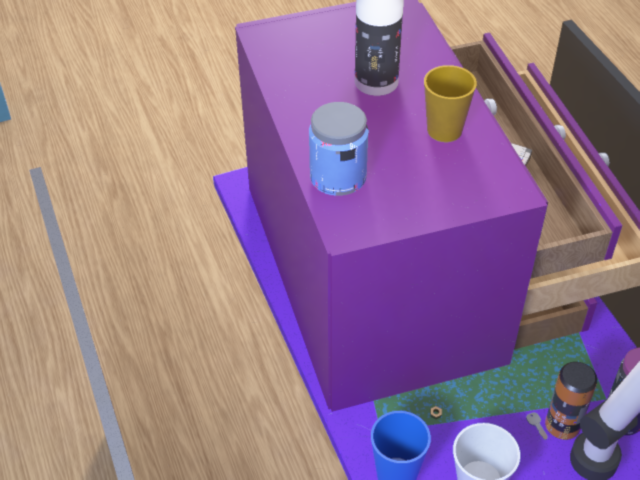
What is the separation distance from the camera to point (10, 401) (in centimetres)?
237.2

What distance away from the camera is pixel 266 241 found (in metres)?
1.757

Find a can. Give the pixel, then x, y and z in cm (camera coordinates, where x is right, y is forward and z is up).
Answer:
(570, 400), at (35.2, 140.8, -22.6)

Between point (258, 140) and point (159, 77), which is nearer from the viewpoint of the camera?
point (258, 140)

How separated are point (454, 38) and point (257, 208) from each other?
1.710 metres

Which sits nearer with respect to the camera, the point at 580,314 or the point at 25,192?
the point at 580,314

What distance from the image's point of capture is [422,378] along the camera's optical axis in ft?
5.023

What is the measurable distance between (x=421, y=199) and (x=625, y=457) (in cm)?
51.0

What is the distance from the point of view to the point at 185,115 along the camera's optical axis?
304.8cm

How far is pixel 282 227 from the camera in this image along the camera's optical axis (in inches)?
61.51

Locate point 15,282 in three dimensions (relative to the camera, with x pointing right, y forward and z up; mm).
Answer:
(-796, 2616, -111)

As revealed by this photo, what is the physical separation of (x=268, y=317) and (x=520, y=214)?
4.292 ft

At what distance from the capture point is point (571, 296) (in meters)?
1.521

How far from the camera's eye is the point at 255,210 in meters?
1.807

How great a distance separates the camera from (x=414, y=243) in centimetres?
128.4

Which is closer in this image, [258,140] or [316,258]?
[316,258]

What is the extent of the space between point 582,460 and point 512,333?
211 mm

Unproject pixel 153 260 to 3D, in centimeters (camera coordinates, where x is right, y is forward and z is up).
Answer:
(-44.3, 266.2, -5.5)
